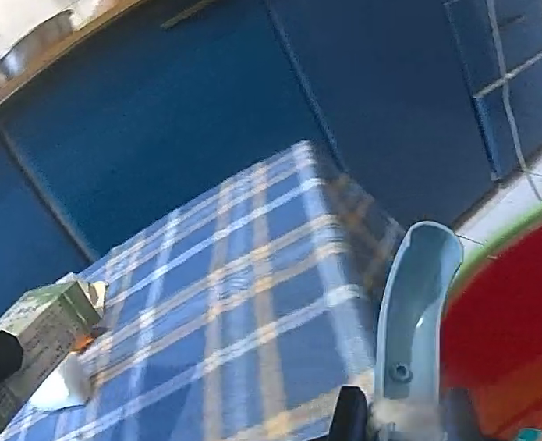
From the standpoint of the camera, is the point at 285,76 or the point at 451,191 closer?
the point at 285,76

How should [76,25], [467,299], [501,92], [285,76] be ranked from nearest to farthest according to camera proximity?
1. [467,299]
2. [285,76]
3. [76,25]
4. [501,92]

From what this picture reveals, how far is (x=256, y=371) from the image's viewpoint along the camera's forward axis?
249mm

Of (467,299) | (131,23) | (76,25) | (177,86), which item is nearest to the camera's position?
(467,299)

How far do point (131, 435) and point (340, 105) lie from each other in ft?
2.441

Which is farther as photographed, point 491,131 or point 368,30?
point 491,131

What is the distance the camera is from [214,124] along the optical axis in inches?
31.31

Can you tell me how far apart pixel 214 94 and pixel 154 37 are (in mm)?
145

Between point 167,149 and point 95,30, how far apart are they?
0.231 m

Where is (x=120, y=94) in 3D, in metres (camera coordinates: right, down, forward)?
(-0.245, -0.199, 0.717)

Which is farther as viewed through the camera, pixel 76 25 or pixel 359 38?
pixel 76 25

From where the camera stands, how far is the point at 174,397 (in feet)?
0.892

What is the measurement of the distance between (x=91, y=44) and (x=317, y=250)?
56.6 cm

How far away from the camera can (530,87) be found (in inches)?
42.96

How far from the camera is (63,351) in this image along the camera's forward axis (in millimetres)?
211

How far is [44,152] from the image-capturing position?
0.686 m

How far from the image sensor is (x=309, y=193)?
388 millimetres

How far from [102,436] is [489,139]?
1.080 metres

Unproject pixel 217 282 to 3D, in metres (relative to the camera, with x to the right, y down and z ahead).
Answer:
(-0.040, 0.044, 0.350)

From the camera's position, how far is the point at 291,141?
865 mm

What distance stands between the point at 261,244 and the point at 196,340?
0.091 metres

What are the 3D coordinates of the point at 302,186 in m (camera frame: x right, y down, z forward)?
(0.026, -0.028, 0.404)

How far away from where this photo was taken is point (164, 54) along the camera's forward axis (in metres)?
0.731
